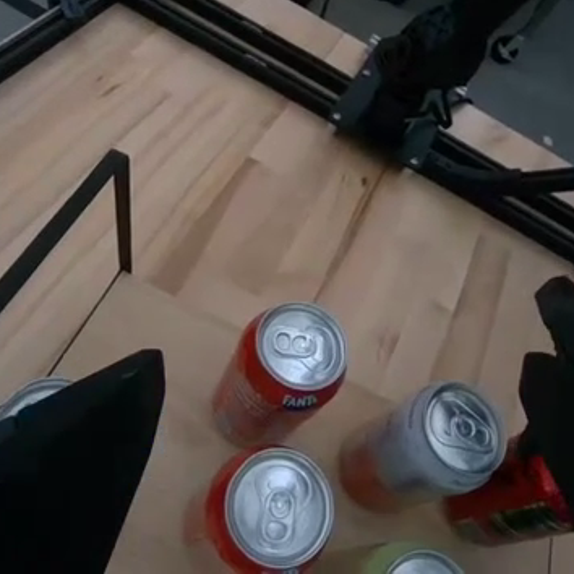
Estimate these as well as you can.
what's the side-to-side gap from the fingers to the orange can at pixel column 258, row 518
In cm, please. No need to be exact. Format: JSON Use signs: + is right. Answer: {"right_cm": -3}
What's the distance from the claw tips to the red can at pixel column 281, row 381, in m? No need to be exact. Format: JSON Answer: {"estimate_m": 0.18}
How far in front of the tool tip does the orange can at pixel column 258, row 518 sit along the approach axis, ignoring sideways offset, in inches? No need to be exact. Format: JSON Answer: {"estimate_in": 4}
